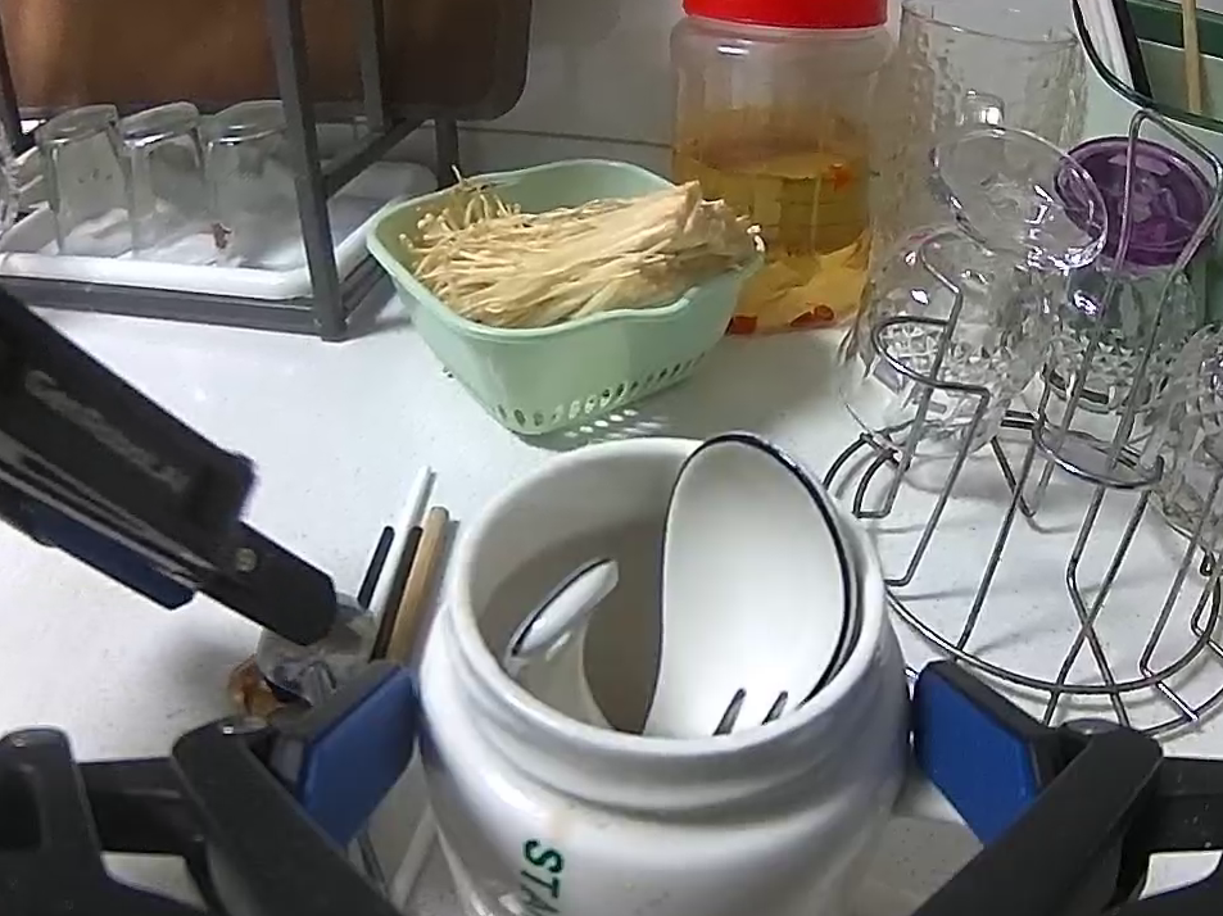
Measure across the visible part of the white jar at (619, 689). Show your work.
Real size: about 6.5 cm
Edge pixels: (420, 695), (906, 682)
Size in the image = sqrt((906 - 420)^2 + (695 - 682)^2) = 486 px
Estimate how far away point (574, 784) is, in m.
0.105
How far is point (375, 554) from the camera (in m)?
0.314
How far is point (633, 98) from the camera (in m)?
0.501
